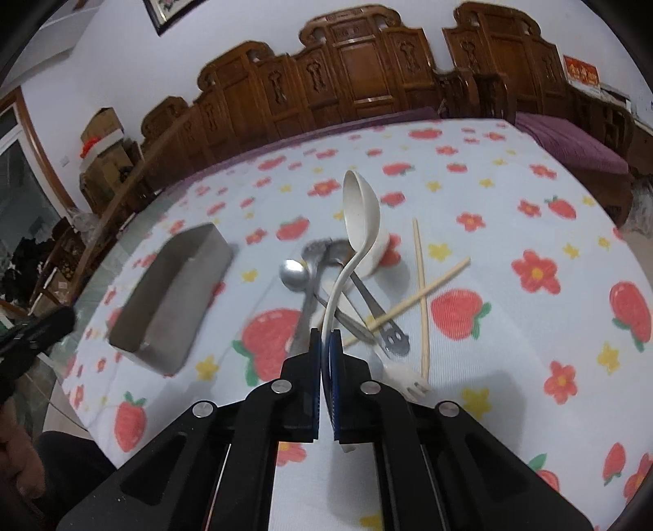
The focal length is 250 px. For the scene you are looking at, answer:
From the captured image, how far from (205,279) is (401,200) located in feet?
0.892

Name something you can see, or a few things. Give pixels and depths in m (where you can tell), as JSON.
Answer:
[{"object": "white plastic fork", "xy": [408, 378], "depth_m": 0.164}, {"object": "white plastic spoon", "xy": [359, 213]}, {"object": "metal fork", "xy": [316, 249], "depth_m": 0.287}, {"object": "metal spoon", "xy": [294, 276], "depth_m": 0.262}]

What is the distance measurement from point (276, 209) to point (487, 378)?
0.372m

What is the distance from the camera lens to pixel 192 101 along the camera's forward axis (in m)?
1.189

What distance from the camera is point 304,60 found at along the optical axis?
935 mm

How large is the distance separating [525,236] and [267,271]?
30.3 cm

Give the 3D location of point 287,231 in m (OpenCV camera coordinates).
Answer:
(-0.052, -0.061, 0.343)

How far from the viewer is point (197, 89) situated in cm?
112.6

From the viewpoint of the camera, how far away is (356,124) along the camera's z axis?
3.323ft

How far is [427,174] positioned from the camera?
341 mm

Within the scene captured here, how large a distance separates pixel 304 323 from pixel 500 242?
217 mm

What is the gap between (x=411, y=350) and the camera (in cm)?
18.0

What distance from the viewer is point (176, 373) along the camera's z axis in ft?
0.760

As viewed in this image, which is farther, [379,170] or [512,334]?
[379,170]

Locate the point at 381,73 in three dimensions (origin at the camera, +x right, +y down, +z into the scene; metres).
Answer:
(0.272, -0.973, 0.898)

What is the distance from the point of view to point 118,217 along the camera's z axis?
1361 millimetres

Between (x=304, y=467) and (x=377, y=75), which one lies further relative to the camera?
(x=377, y=75)
